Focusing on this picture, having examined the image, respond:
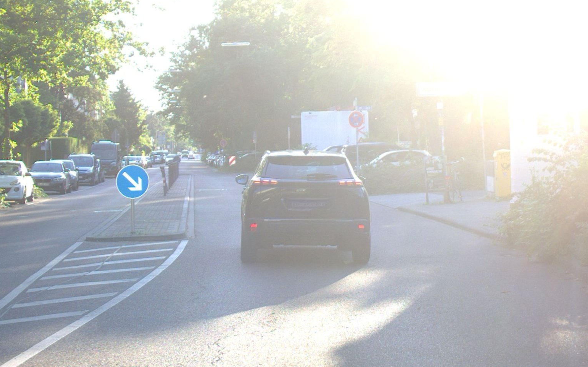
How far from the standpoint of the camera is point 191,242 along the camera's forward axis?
72.2 ft

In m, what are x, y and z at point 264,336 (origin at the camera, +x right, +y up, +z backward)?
(-0.24, -1.27, -11.00)

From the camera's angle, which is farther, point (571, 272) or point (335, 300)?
point (571, 272)

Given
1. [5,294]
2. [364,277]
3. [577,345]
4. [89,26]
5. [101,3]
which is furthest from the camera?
[101,3]

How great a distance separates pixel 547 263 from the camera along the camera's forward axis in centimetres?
1836

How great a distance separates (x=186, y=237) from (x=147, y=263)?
5.10 meters

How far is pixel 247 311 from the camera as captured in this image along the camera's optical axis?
12.7 meters

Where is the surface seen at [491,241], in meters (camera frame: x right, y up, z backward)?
(3.38, -0.99, -22.65)

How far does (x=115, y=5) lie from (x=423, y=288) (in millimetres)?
25554

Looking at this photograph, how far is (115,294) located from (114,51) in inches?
1102

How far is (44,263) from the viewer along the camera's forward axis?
18060 mm

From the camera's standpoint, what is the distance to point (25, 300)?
13.7 m

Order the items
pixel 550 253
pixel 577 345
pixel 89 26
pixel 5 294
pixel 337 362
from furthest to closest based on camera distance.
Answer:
1. pixel 89 26
2. pixel 550 253
3. pixel 5 294
4. pixel 577 345
5. pixel 337 362

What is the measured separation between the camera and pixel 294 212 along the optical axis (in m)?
17.0

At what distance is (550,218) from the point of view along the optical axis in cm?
1881

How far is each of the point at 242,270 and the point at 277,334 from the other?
570 cm

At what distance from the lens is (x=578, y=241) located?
18.2 metres

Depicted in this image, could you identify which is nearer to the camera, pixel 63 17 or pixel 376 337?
pixel 376 337

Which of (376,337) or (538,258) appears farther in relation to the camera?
(538,258)

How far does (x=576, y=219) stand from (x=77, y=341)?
890 cm

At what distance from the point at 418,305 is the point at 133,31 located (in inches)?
1057

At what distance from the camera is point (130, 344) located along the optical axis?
10.6 meters

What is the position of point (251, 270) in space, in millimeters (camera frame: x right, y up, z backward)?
(-542, -1104, -16789)
